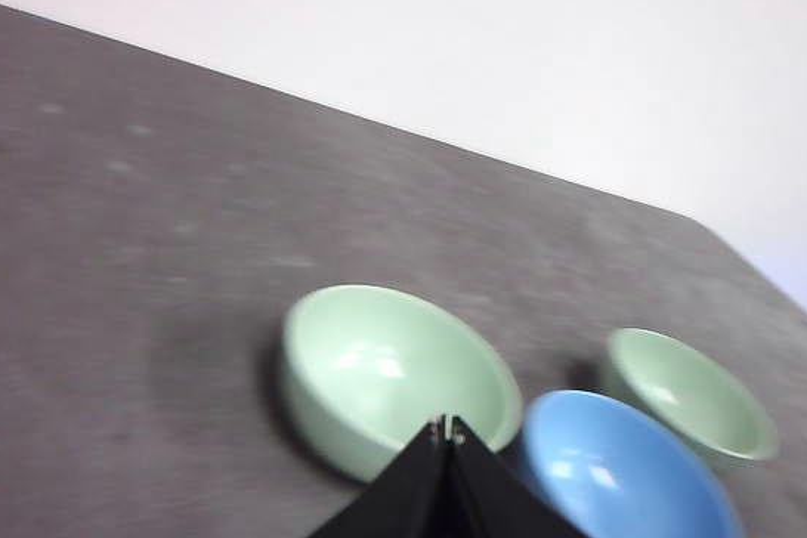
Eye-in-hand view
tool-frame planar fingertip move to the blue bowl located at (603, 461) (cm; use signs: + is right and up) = [10.5, -18.2]
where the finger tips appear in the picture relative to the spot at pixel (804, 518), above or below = above
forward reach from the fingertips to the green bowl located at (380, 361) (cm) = 26.9
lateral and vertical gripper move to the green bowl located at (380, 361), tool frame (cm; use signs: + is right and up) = [-4.1, -11.1]
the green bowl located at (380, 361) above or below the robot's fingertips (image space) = above
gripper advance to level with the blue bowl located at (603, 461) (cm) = 26.6
